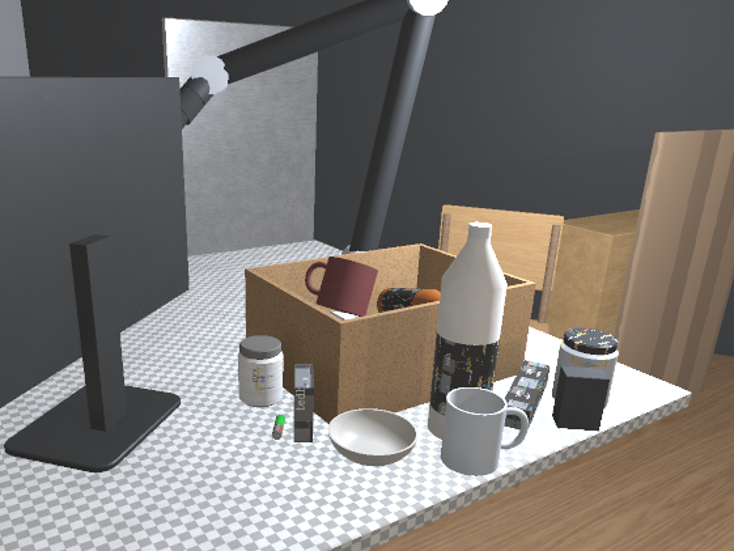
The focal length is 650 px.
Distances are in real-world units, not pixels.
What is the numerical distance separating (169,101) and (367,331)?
482 millimetres

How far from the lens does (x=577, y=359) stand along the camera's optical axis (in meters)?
1.026

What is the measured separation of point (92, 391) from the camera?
34.43 inches

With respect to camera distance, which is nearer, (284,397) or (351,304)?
(284,397)

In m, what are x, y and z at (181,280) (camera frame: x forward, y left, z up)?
(1.125, 0.325, -0.010)

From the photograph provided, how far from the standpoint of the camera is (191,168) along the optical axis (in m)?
2.637

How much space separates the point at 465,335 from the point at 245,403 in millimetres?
366

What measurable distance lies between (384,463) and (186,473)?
0.848ft

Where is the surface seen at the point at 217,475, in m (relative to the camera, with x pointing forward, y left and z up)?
(0.822, 0.193, -0.260)

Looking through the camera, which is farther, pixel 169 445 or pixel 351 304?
pixel 351 304

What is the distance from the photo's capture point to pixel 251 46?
1382 millimetres

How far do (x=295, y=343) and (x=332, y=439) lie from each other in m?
0.206

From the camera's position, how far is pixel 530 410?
38.19 inches

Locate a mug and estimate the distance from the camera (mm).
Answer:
(344, 285), 1117 mm

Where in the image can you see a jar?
(261, 371)

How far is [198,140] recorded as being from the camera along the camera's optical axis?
8.615ft

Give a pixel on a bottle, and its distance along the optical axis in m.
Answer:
(467,323), 0.882 m

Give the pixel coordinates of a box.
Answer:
(526, 391)

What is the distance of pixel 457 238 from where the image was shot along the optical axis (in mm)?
2424

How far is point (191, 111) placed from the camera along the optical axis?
138.0 cm
